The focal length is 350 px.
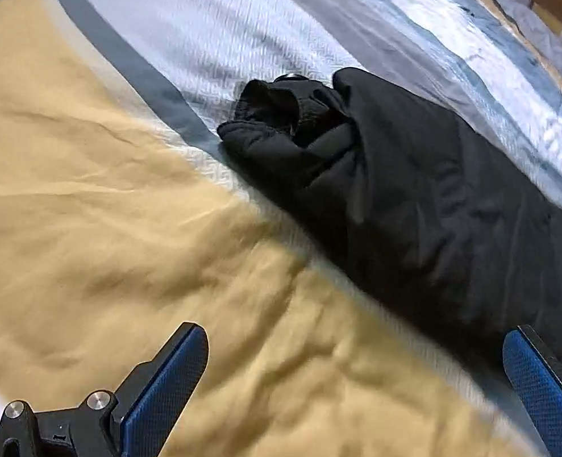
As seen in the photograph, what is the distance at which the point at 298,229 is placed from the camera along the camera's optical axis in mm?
195

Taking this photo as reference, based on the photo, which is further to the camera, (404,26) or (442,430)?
(404,26)

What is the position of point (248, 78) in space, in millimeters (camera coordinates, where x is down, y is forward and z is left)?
(-101, 223, 26)

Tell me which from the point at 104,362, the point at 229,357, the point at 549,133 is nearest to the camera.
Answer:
the point at 104,362

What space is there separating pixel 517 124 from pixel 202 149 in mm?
461

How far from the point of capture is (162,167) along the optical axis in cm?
17.4

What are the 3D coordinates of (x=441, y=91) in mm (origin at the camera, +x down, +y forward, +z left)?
(-155, 340, -173)

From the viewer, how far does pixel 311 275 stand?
0.187 meters

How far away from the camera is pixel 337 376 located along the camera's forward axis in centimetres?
16.6

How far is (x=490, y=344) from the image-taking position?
7.11 inches

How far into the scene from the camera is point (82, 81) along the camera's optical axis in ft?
0.572

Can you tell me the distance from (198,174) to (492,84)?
49.2cm

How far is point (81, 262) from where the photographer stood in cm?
13.8

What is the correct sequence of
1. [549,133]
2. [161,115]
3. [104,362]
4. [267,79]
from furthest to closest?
[549,133] → [267,79] → [161,115] → [104,362]

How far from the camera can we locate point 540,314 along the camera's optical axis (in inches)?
7.71

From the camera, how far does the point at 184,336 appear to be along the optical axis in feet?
0.342

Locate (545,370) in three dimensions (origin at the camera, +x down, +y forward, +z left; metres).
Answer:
(0.039, 0.067, -0.067)

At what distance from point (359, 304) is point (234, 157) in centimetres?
10.9

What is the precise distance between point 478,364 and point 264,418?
0.149 meters

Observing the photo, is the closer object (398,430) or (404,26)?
(398,430)

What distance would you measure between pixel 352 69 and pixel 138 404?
0.225 metres

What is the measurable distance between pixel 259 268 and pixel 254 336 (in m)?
0.034
